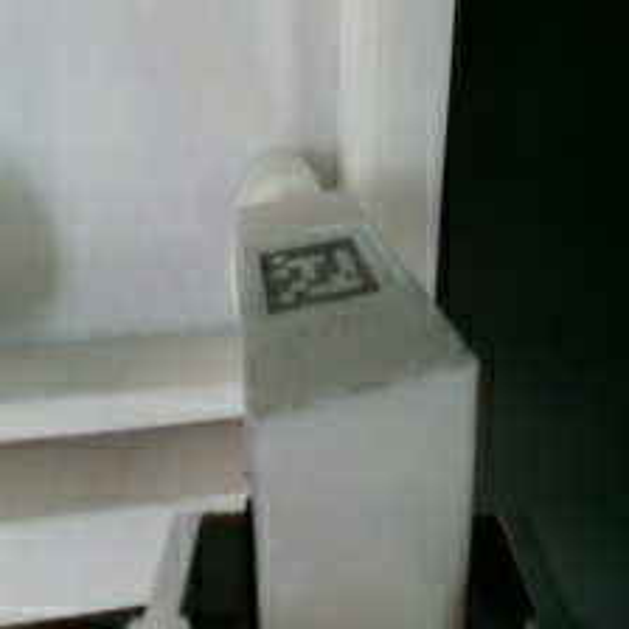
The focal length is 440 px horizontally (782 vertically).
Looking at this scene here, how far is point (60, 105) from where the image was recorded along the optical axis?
0.128 metres

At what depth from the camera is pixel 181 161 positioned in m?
0.137

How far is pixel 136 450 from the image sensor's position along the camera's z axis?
136 mm

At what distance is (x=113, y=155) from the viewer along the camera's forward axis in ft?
0.436

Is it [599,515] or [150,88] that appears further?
[599,515]

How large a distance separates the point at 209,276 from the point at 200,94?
0.032m

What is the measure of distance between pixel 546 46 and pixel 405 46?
0.064 m

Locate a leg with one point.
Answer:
(332,366)

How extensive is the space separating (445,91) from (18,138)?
0.401 feet

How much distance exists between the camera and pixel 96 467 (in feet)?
0.435

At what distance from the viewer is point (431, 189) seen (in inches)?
5.06

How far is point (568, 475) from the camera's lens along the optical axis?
0.191 meters

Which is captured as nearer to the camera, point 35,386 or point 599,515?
point 35,386

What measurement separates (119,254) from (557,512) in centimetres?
18.5

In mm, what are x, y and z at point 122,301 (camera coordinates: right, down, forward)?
(-62, -1, 140)

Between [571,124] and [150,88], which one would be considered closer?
[150,88]

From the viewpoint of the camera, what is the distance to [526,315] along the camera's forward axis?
0.566ft

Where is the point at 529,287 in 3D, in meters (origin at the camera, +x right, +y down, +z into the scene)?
(0.080, -0.005, 0.170)
